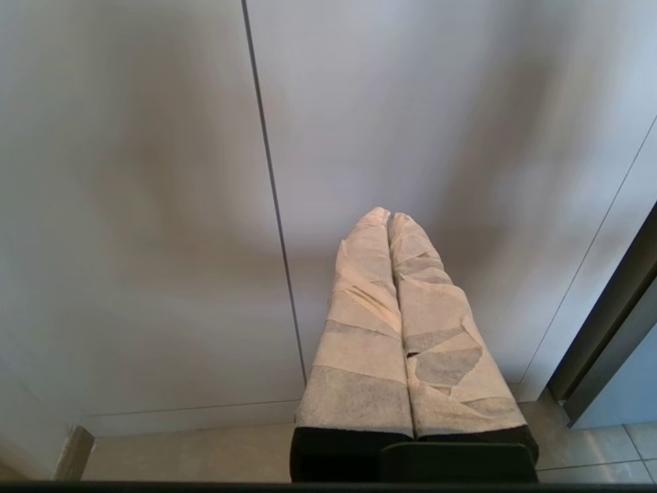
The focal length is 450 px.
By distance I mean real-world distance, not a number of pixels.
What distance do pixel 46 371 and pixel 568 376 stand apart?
98.9 cm

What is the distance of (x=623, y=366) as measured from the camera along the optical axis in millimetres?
758

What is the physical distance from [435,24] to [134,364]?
67.5cm

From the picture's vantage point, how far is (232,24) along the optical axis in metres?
0.400

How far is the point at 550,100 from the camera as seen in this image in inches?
18.90

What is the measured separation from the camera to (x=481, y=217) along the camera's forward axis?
593 millimetres

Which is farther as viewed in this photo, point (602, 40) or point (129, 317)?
point (129, 317)

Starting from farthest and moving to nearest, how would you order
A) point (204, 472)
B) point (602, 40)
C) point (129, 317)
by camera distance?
point (204, 472) → point (129, 317) → point (602, 40)

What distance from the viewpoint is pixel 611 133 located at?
0.516 metres

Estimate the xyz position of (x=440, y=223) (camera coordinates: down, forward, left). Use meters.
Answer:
(-0.031, 0.594, -0.151)

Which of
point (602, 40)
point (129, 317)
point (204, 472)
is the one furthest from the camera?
point (204, 472)

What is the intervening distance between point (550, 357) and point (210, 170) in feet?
2.499

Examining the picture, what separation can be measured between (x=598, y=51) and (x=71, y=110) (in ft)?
1.740

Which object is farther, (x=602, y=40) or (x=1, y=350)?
(x=1, y=350)

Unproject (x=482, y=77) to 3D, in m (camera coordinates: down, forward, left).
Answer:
(-0.174, 0.454, -0.159)

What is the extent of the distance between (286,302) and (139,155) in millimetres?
301

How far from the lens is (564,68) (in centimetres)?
45.5

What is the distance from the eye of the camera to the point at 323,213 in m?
0.563

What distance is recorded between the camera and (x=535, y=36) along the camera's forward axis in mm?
430

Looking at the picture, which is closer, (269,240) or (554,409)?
(269,240)

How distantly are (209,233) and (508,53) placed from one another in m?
0.395

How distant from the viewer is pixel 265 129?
0.476 meters

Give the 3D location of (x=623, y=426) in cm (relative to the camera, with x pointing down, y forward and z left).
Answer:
(40.8, 96.4, -66.6)
